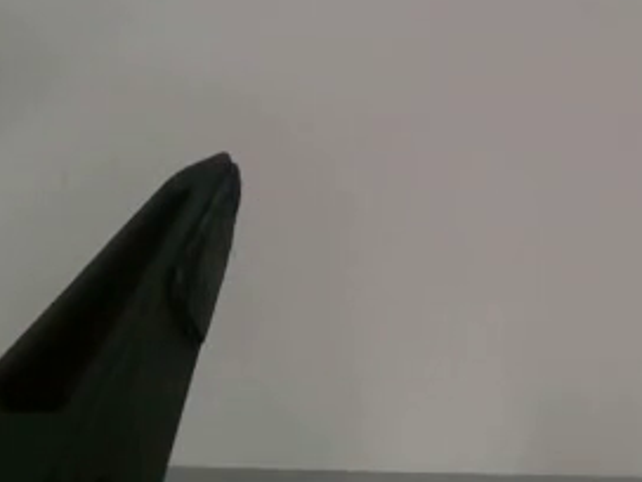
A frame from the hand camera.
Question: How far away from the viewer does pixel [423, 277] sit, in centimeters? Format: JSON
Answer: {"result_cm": 29.3}

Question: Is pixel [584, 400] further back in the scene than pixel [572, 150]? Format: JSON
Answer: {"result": false}

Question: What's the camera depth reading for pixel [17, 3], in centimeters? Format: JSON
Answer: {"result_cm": 41.4}

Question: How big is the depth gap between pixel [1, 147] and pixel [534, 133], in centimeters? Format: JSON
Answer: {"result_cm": 5.6}

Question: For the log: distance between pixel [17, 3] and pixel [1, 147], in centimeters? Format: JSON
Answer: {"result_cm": 9.1}

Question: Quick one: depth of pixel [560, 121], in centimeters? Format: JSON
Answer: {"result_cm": 31.3}

